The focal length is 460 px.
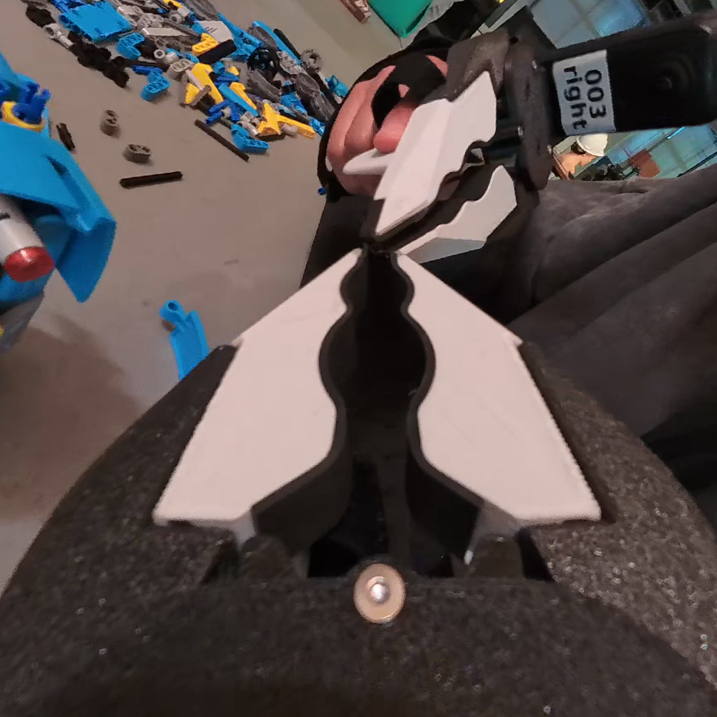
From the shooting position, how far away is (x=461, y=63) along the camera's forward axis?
0.165 meters

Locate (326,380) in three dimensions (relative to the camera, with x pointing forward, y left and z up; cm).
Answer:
(8.7, 0.6, -0.3)

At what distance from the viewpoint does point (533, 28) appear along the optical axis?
2973 mm

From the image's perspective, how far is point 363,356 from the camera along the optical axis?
1.019 ft

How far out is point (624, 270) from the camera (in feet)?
0.890

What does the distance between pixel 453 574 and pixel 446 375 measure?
0.587 ft

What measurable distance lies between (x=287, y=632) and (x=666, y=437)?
0.225 meters

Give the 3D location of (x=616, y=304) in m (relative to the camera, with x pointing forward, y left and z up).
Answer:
(0.261, -0.155, 0.034)

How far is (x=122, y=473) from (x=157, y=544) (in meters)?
0.014

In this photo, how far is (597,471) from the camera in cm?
7.0

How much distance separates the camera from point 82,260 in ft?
0.414

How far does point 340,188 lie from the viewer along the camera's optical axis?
10.94 inches

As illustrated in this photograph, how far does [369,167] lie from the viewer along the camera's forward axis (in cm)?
17.9

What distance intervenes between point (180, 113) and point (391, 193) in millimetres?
272

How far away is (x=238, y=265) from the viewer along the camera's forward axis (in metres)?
0.299

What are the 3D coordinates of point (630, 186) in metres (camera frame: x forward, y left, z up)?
(0.361, -0.235, 0.150)
